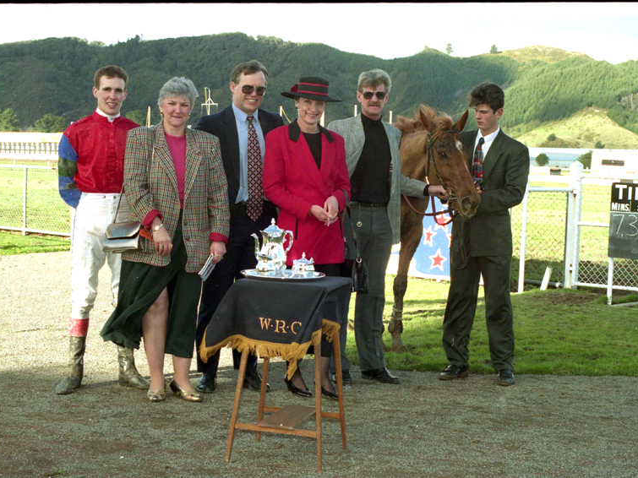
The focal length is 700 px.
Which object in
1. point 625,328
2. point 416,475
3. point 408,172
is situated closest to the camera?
point 416,475

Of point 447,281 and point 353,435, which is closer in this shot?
point 353,435

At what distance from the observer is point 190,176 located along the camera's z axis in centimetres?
462

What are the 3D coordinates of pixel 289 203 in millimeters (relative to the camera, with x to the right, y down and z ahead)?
(-191, -226, 4542)

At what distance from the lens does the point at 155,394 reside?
4.70 meters

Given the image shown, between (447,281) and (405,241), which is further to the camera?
(447,281)

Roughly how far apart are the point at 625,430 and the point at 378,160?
2.49m

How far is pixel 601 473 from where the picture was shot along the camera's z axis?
361 centimetres

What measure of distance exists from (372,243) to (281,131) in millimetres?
1190

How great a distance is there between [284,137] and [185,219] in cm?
85

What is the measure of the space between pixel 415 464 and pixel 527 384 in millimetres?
2140

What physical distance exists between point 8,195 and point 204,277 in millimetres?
24371

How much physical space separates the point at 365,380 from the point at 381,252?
39.4 inches

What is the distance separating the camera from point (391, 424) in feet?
14.3

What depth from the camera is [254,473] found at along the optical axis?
11.5 feet

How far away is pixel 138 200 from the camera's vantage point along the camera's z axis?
4541 millimetres

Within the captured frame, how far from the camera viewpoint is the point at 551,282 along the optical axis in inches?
420

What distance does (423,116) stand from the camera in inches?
246

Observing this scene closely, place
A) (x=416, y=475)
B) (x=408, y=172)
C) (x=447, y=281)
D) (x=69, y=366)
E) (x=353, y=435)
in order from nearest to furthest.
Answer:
1. (x=416, y=475)
2. (x=353, y=435)
3. (x=69, y=366)
4. (x=408, y=172)
5. (x=447, y=281)

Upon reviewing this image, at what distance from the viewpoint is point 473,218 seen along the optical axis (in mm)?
5483

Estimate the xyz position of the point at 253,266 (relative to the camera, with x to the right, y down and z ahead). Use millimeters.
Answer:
(-479, 200, 5111)

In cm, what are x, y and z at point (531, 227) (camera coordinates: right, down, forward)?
(553, -30, 1831)

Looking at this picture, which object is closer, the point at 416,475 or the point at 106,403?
the point at 416,475
